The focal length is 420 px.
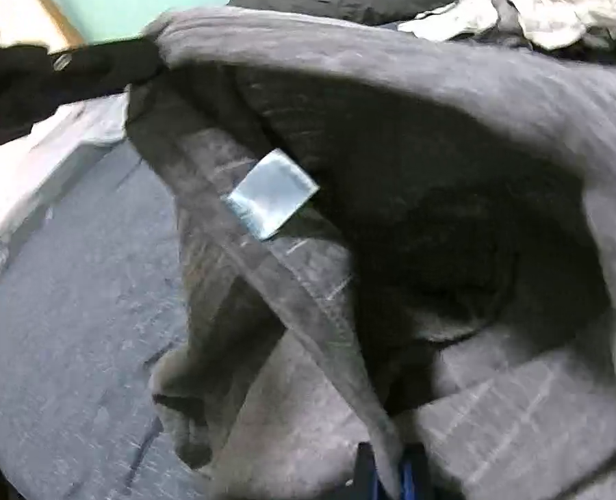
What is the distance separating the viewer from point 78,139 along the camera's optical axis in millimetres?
1163

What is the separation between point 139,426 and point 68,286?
1.328 feet

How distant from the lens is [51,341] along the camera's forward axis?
1.748 feet

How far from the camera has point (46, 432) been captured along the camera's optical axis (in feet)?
1.283

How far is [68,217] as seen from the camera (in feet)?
2.996

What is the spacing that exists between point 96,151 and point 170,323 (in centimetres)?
98.9

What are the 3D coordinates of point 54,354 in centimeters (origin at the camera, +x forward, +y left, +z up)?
(50.2, 36.3, -11.9)

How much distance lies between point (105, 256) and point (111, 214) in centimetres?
16.8

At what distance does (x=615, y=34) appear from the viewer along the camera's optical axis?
1.492 feet

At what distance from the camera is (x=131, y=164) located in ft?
3.186

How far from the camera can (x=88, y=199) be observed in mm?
936

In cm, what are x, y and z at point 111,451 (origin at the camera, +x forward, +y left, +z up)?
(32.5, 19.0, -16.8)

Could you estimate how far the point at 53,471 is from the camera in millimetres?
340

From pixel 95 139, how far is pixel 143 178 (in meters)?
0.528

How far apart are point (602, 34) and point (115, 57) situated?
0.659 meters

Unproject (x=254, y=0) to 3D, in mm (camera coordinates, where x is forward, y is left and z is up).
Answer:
(1091, 192, 752)

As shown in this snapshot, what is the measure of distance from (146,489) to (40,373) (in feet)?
1.079

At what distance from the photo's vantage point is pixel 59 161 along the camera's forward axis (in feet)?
3.484
